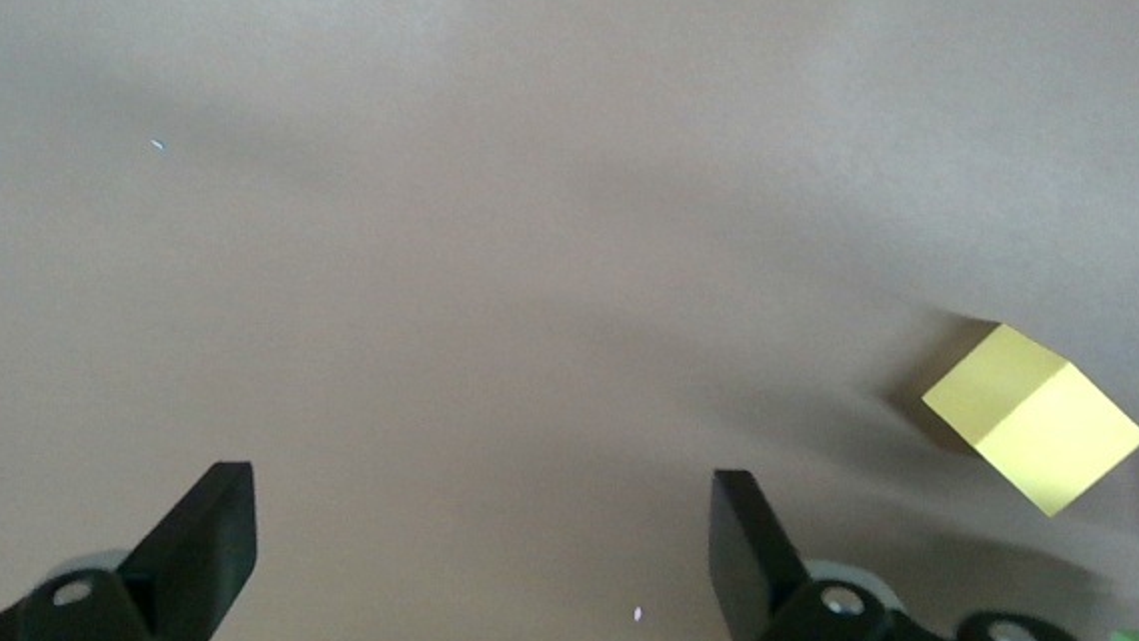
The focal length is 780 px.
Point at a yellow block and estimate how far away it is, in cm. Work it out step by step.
Location: (1017, 401)
Opposite edges: (991, 464), (1079, 370)
Size in pixels = √((1079 - 991)² + (464 - 370)²) = 129 px
Actual size ≈ 6.3 cm
Distance = focal length · actual size / size in pixels = 780 · 6.3 / 129 = 38.1 cm
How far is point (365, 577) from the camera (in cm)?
48.3
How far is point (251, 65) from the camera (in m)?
0.425
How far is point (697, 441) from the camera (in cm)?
46.0
